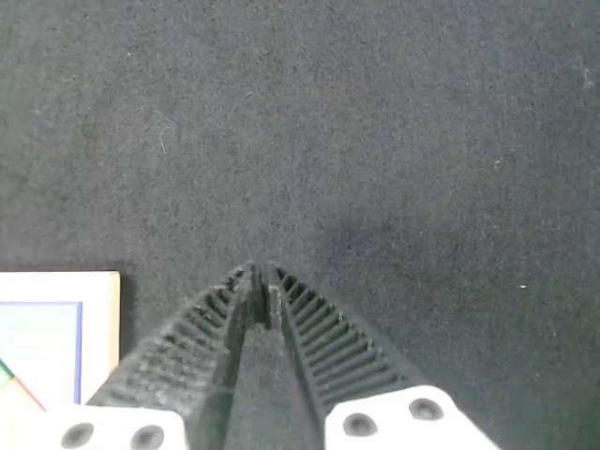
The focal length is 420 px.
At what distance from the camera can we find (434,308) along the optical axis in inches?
6.11

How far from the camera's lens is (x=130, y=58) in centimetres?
16.8

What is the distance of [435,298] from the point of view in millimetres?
156

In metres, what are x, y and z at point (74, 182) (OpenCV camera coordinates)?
(-0.084, -0.014, 0.164)

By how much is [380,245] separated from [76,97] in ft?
0.429

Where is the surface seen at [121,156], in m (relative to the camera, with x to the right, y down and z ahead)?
(-0.067, -0.024, 0.164)

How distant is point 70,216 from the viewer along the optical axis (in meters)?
0.163

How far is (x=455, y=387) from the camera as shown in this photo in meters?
0.152

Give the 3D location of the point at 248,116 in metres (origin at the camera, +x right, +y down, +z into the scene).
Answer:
(-0.018, -0.039, 0.164)

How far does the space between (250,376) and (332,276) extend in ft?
0.154

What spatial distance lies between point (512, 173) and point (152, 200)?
13.5 centimetres

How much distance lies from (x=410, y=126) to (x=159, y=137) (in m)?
0.096

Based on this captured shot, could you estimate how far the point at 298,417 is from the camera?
153 mm

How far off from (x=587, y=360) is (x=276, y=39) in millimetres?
165

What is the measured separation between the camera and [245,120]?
164 mm

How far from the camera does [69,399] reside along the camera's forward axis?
0.487 feet

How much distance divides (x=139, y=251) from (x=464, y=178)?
12.5cm

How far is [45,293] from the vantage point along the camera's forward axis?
153 mm
